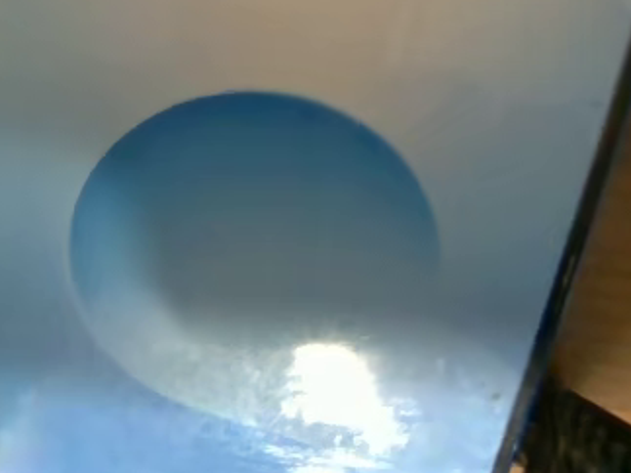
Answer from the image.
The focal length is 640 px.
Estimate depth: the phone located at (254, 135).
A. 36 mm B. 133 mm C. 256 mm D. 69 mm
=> D
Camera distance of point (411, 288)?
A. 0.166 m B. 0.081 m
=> B
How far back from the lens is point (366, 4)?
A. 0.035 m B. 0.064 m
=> B
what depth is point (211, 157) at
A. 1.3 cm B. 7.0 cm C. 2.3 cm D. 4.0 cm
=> B
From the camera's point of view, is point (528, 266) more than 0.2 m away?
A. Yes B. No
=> B
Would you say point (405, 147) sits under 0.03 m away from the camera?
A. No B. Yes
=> A
